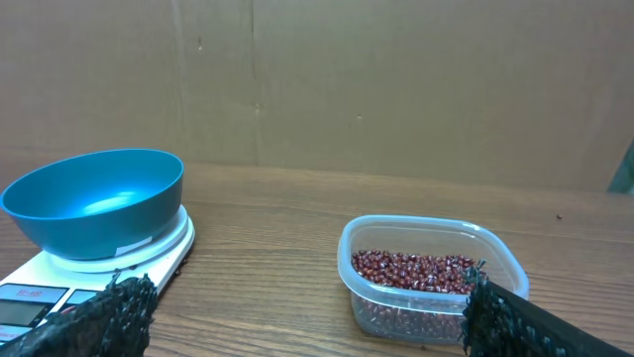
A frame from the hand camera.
### Turning the photo upside down by spinning it 180 degrees, on which side would the white scale seen at column 53, row 283 appear, right or left?
right

### Which half of the photo should I crop off to remove the blue bowl seen at column 122, row 178, right or left?
left

